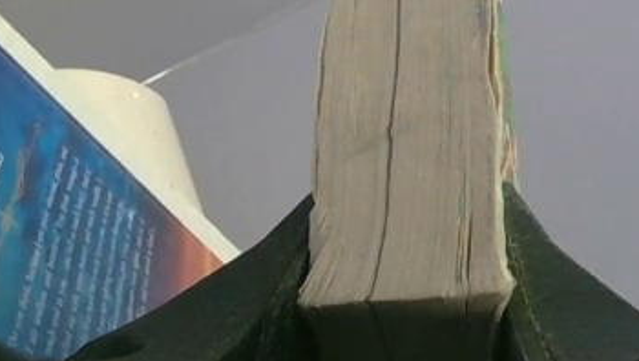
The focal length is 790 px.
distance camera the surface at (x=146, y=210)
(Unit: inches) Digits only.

13.7

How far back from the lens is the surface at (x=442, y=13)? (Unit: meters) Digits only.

0.116

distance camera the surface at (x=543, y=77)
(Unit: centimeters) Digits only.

72.8

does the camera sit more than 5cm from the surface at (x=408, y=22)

yes

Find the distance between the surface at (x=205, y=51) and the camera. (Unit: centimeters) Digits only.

88.0

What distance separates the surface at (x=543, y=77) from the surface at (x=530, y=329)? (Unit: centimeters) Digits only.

68.6

